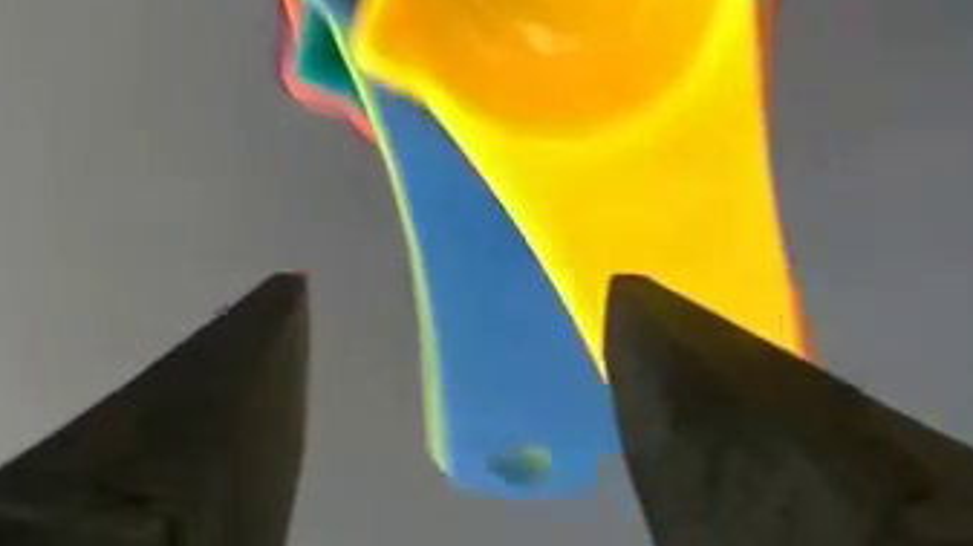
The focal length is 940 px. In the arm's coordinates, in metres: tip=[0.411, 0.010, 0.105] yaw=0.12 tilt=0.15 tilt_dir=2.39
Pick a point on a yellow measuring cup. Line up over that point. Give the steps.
Yellow measuring cup: at (555, 21)
Where the gripper would land: (463, 225)
Offset right in the image ≈ 0.013 m
Offset up in the image ≈ 0.031 m
Image right, in the arm's axes = (cos(yaw), sin(yaw)) = (cos(0.12), sin(0.12)) = (0.993, 0.120)
Image up, in the arm's axes = (-sin(yaw), cos(yaw)) = (-0.120, 0.993)
Move = offset right * image right + offset up * image up = 0.013 * (0.993, 0.120) + 0.031 * (-0.120, 0.993) = (0.009, 0.032) m
New position = tip + move = (0.411, 0.010) + (0.009, 0.032) = (0.420, 0.042) m
Distance to move = sqrt(0.009^2 + 0.032^2) = 0.033 m
Already lined up (within 0.02 m)? 0.033 >= 0.02, so no
